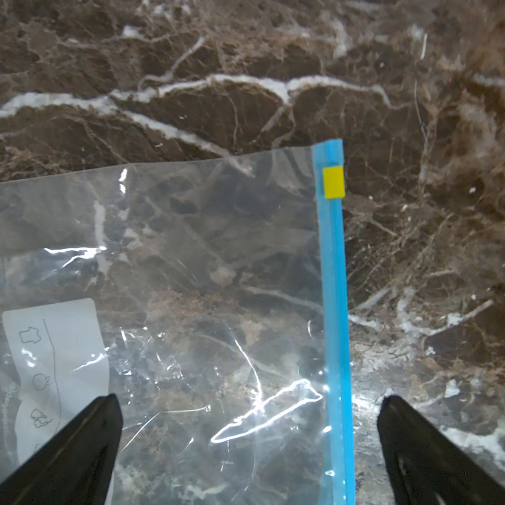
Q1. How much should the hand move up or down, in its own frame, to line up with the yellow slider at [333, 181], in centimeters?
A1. It's 5.6 centimeters up.

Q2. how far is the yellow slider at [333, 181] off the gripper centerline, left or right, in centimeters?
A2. 4.1 centimeters to the right or so.

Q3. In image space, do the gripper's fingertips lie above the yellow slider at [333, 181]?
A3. No.

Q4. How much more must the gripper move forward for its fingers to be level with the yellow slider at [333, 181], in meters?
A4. 0.070 meters forward.

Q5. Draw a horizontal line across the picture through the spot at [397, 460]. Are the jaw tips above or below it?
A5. The jaw tips appear above the spot at [397, 460] in the picture.

